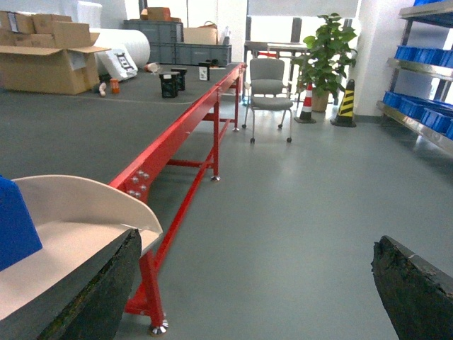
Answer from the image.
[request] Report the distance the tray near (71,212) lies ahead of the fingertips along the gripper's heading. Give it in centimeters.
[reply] Around 18.7 centimeters
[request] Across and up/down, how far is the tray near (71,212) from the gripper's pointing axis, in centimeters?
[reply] Left: 20.4 centimeters; down: 13.3 centimeters
